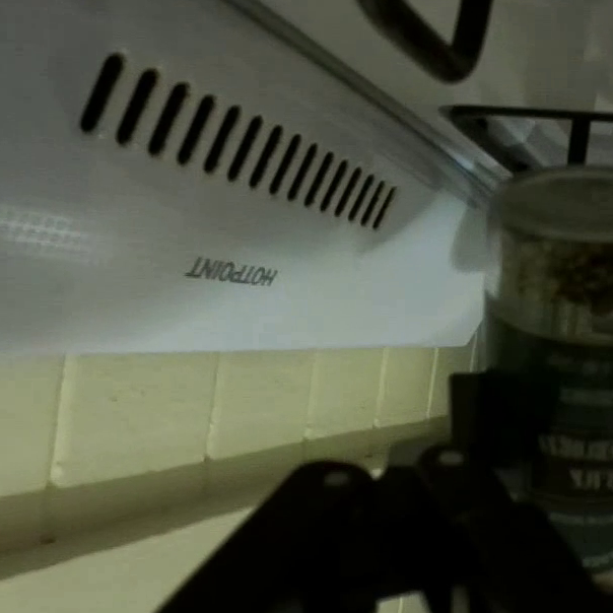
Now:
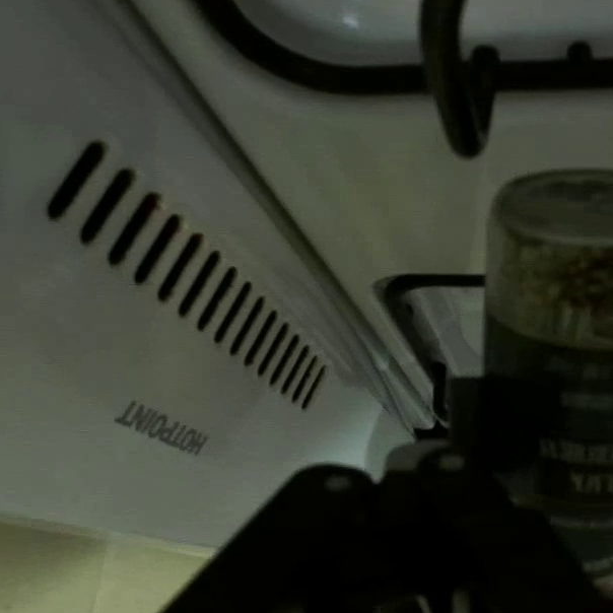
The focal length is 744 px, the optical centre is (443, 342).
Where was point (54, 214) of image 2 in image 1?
[87, 128]
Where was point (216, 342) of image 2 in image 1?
[272, 194]
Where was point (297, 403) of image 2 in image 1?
[368, 225]
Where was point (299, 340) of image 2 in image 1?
[362, 171]
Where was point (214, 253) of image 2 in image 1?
[256, 118]
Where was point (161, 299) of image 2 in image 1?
[208, 172]
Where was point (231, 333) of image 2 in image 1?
[286, 183]
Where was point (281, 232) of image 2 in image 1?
[329, 76]
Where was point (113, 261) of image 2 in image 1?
[153, 152]
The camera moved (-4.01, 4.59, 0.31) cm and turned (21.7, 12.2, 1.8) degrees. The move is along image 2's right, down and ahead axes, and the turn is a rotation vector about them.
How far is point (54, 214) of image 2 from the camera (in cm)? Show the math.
Same point in image 1: (87, 128)
Lens distortion: small
Corrected for the turn = (87, 128) rotated by (-21.7, -12.2, -1.8) degrees = (-120, 423)
Shift in y = 423 − 214 = 209 px
Pixels from centre = 423 − 342 = 81 px
Depth = (focal length × move down − pixels from centre × move ahead) ÷ shift = (744 × 4.59 − 81 × 0.31) ÷ 209 = (3414.96 − 25.11) ÷ 209 = 3389.85 ÷ 209 = 16.2 cm
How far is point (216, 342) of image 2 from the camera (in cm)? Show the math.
Same point in image 1: (272, 194)
Lens distortion: small
Corrected for the turn = (272, 194) rotated by (-21.7, -12.2, -1.8) degrees = (92, 488)
Shift in y = 488 − 342 = 146 px
Pixels from centre = 488 − 342 = 146 px
Depth = (focal length × move down − pixels from centre × move ahead) ÷ shift = (744 × 4.59 − 146 × 0.31) ÷ 146 = (3414.96 − 45.26) ÷ 146 = 3369.7 ÷ 146 = 23.1 cm
